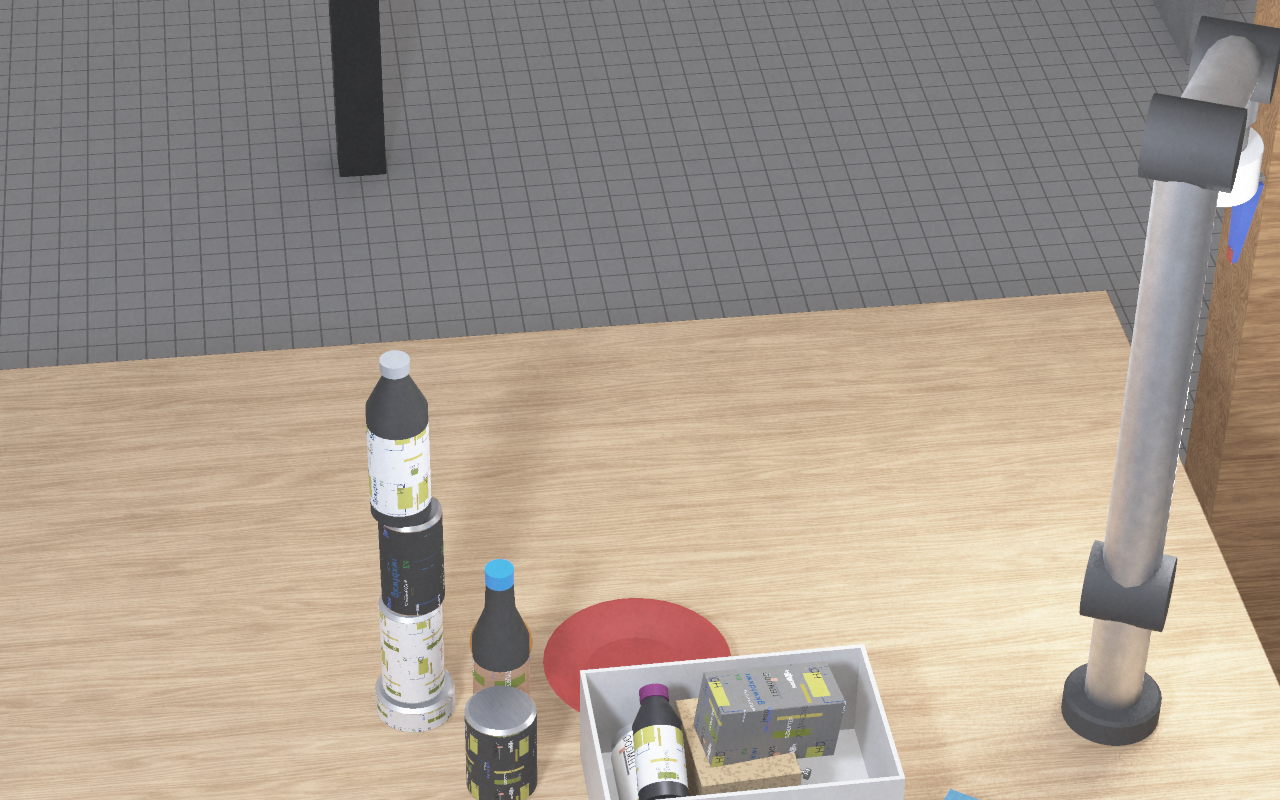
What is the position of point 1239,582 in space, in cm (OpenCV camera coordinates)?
(83.2, 25.3, 431.0)

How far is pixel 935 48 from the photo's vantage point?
5903 mm

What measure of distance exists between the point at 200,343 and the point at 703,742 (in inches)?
85.79

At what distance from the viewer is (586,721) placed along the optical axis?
3.187 m

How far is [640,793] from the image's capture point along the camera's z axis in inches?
121.76

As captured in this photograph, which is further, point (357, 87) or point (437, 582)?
point (357, 87)

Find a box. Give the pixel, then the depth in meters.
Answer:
(769, 712), 3.110 meters

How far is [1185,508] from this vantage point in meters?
3.618

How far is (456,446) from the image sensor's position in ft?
12.109

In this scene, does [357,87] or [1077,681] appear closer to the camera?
[1077,681]

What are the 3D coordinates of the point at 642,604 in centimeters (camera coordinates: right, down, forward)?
(0.3, 22.7, 344.1)

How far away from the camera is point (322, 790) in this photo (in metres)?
3.236

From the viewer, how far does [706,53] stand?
19.282 feet

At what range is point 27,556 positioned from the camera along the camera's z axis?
3523mm

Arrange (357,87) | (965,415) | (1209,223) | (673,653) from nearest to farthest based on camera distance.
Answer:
(1209,223), (673,653), (965,415), (357,87)

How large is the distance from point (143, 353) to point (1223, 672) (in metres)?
2.280

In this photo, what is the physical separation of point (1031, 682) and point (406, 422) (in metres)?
0.784

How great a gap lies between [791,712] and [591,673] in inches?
8.81
